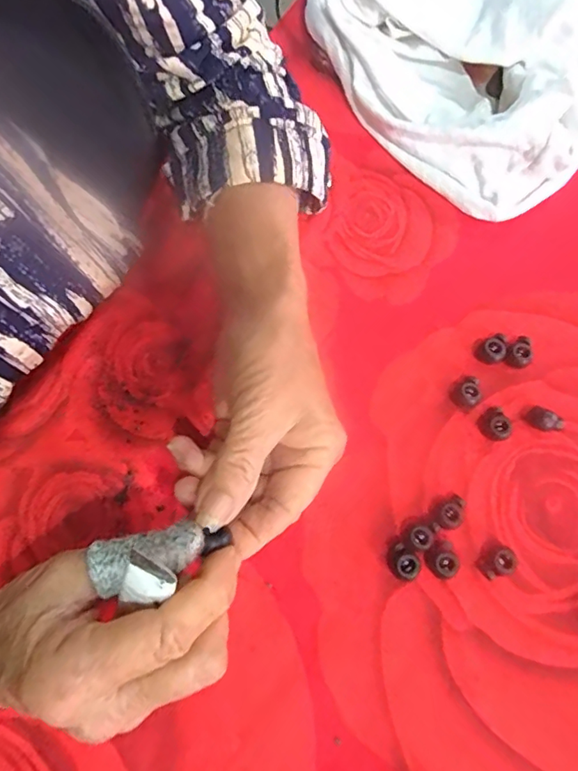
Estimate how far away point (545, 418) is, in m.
0.286
